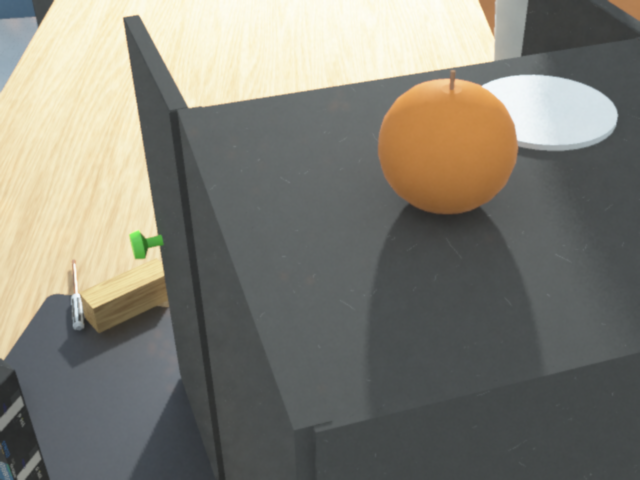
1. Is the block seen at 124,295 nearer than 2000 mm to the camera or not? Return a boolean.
True
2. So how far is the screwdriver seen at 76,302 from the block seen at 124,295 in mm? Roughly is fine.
About 70 mm.
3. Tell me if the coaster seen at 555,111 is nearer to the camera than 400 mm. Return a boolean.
False
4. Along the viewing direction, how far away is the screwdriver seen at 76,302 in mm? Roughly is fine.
About 1047 mm.
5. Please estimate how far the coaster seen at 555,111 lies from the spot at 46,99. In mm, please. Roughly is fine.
About 1123 mm.
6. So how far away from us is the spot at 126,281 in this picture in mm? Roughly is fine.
About 1037 mm.
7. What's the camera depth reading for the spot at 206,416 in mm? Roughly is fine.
About 799 mm.
